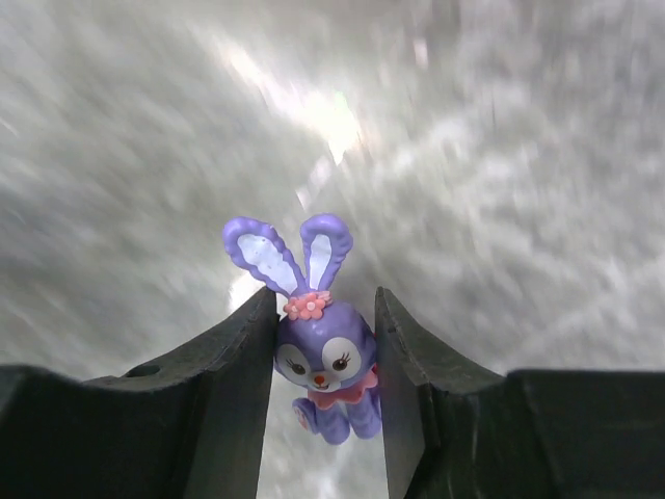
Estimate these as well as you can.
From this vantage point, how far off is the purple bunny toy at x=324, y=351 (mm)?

128 millimeters

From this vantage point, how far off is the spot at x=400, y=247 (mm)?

191 millimeters

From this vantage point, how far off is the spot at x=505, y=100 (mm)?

181 millimeters

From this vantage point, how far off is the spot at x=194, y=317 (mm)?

204 millimeters

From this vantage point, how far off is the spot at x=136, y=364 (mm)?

209 millimeters

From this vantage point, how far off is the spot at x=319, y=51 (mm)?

188 millimeters

